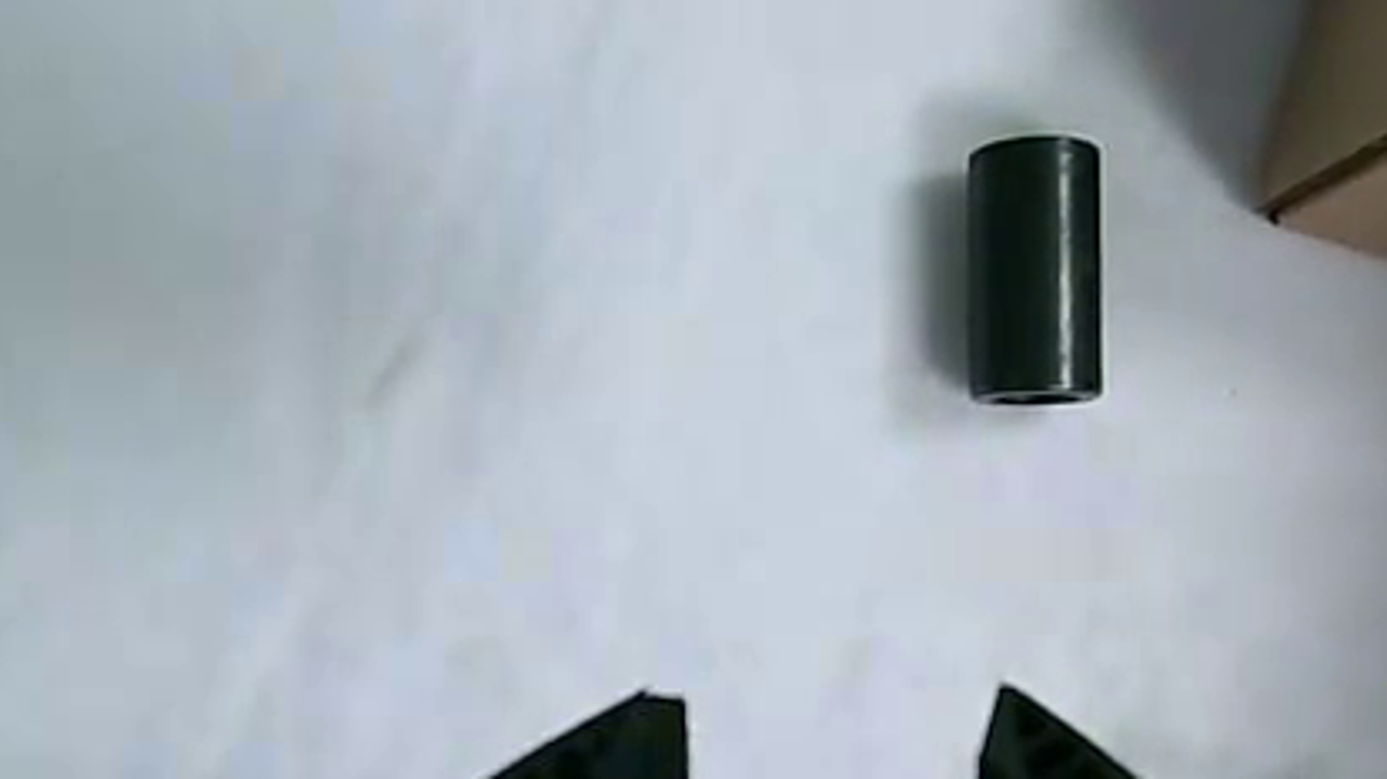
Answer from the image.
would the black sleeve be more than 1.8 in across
No.

